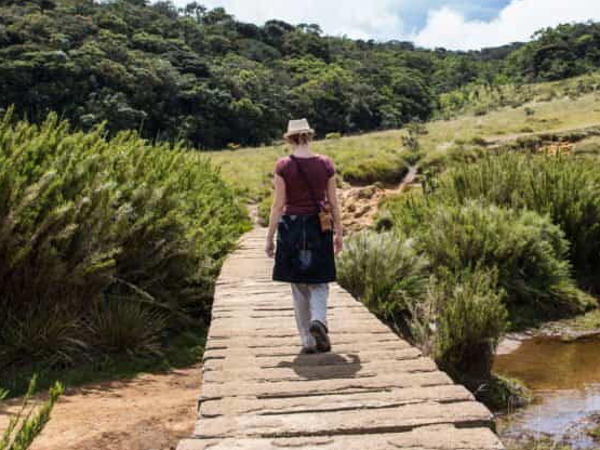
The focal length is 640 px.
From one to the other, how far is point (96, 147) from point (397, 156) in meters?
23.7

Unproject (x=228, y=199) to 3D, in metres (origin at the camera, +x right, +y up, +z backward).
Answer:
(-1.63, 0.61, -15.10)

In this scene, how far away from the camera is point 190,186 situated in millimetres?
11296

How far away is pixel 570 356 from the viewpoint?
7.32m

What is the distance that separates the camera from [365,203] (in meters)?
16.5

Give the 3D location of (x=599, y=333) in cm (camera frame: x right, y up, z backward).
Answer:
(393, -142, -815)

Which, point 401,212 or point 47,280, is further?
point 401,212

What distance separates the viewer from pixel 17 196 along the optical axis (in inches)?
259

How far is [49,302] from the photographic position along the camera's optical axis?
699cm

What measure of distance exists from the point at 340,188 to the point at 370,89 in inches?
2289

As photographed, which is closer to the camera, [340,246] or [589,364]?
[340,246]

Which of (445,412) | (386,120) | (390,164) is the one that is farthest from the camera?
(386,120)

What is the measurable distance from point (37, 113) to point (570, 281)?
52585 mm

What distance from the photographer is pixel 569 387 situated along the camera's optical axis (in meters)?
6.31

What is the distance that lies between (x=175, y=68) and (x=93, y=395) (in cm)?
6568

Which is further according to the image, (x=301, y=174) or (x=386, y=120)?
(x=386, y=120)

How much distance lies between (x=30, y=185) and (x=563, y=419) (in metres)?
5.53

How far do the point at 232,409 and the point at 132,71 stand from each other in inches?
2443

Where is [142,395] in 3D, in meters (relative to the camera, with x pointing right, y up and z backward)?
(-1.45, -1.57, -6.24)

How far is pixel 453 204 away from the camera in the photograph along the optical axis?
36.9 feet

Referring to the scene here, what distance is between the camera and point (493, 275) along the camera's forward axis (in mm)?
8203

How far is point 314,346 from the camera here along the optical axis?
15.8 feet

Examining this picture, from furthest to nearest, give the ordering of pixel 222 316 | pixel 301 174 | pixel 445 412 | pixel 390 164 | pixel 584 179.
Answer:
1. pixel 390 164
2. pixel 584 179
3. pixel 222 316
4. pixel 301 174
5. pixel 445 412
